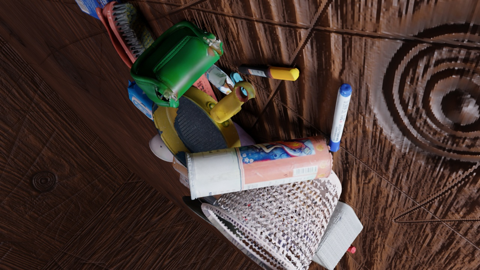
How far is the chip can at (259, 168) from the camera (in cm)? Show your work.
Edges: (187, 176), (331, 156)
Real size parallel to the image plane ≈ 22.3 cm
Size in the image = √((331 - 187)² + (176 - 156)²) = 145 px
Focal length ≈ 340 px
Distance = focal length × real size / size in the image = 340 × 22.3 / 145 = 52.3 cm
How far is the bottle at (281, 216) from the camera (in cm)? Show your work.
Edges: (260, 216), (297, 216)
Real size parallel to the image plane ≈ 10.4 cm
Size in the image = 297 - 260 = 37 px
Distance = focal length × real size / size in the image = 340 × 10.4 / 37 = 95.6 cm
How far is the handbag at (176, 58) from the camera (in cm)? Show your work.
Edges: (210, 32), (152, 100)
Real size parallel to the image plane ≈ 13.7 cm
Size in the image = √((210 - 152)² + (100 - 32)²) = 89 px
Distance = focal length × real size / size in the image = 340 × 13.7 / 89 = 52.3 cm
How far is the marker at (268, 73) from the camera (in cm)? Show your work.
Edges: (238, 69), (299, 74)
Real size parallel to the image plane ≈ 8.9 cm
Size in the image = √((299 - 238)² + (74 - 69)²) = 61 px
Distance = focal length × real size / size in the image = 340 × 8.9 / 61 = 49.6 cm
